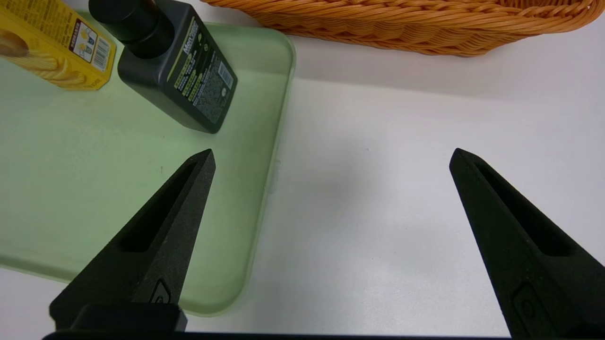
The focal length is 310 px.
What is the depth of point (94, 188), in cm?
29.4
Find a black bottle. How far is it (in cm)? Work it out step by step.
Position in the image: (175, 69)
Endpoints: (126, 83), (207, 31)
Span in the image = √((207 - 126)² + (83 - 31)²) = 96 px
True span ≈ 7.0 cm
Distance = focal length × true span / span in the image = 310 × 7.0 / 96 = 22.6 cm
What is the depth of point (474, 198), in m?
0.10
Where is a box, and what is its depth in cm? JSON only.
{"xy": [51, 43], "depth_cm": 25.5}
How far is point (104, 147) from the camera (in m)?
0.30
